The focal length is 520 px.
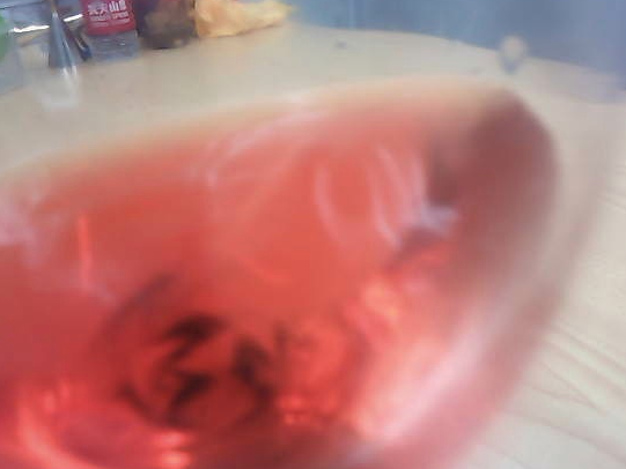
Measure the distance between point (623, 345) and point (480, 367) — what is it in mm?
66

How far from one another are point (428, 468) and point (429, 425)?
1.9 cm

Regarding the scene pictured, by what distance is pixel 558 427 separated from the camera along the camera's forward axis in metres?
0.198

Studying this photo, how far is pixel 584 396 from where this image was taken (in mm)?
210

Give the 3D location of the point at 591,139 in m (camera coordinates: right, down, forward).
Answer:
(0.246, -0.084, 0.463)

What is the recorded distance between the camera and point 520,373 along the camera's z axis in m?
0.222

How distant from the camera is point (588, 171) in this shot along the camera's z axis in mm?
402

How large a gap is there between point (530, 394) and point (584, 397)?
0.81 inches

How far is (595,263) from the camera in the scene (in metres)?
0.292

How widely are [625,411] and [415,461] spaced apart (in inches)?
3.35

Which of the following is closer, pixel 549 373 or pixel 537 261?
pixel 549 373

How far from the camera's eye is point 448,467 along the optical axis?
186 mm

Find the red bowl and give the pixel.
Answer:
(251, 315)

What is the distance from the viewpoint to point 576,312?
0.256 meters

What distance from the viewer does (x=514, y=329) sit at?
0.812 feet

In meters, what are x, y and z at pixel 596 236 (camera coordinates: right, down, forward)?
(0.170, 0.001, 0.317)
